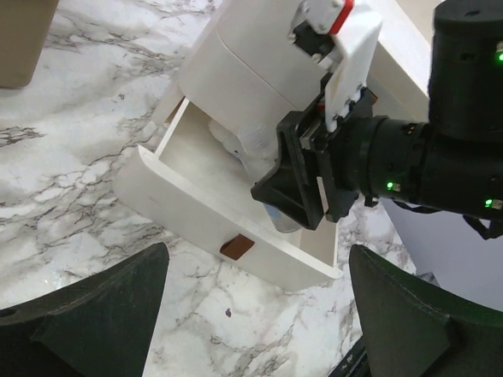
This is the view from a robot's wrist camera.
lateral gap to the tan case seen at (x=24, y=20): left by 18 centimeters
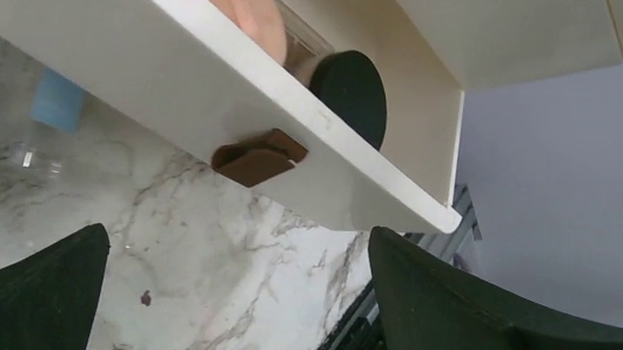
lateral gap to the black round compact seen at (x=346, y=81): right by 5 centimeters
